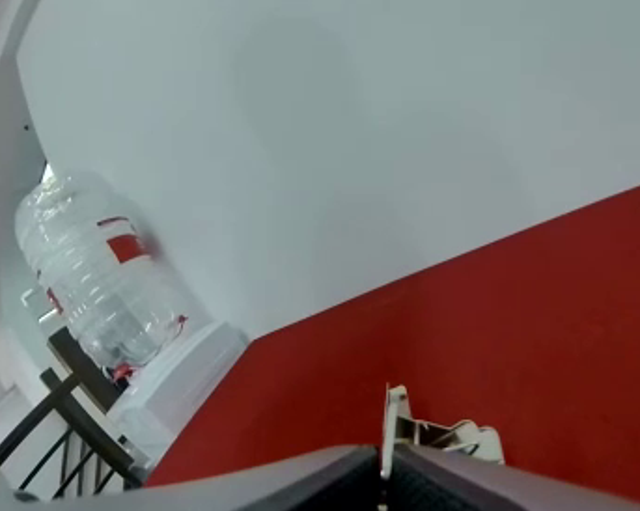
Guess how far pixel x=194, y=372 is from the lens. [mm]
544
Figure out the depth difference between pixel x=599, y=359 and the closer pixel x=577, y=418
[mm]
23
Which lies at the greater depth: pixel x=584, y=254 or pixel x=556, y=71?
pixel x=556, y=71
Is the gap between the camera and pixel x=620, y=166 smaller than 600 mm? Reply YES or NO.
YES
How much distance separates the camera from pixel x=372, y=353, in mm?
335
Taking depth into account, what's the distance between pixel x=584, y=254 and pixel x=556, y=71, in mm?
300
